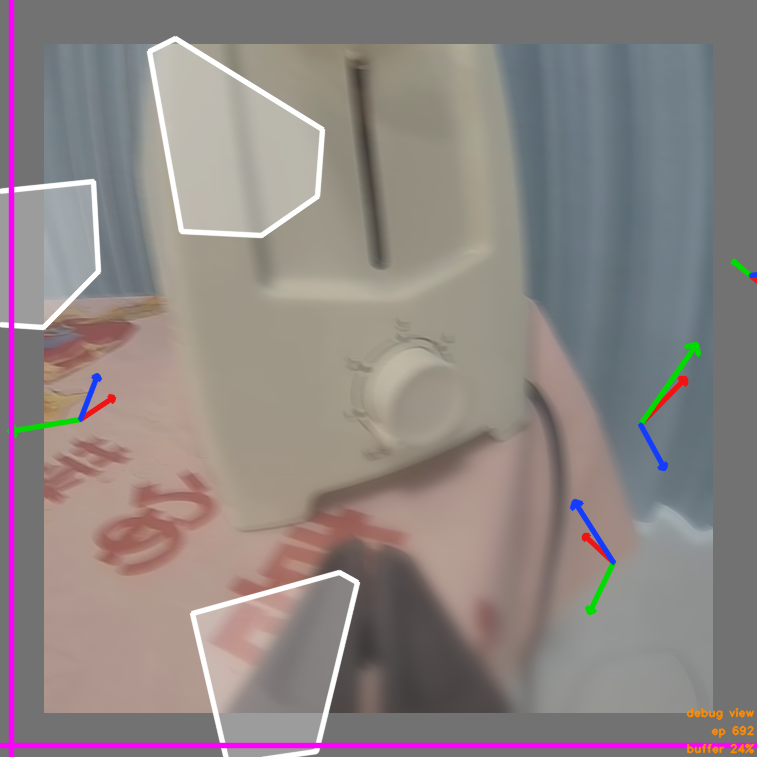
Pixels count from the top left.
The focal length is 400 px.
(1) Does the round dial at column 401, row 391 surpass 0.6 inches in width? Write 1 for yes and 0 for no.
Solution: 1
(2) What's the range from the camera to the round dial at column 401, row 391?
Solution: around 4.7 inches
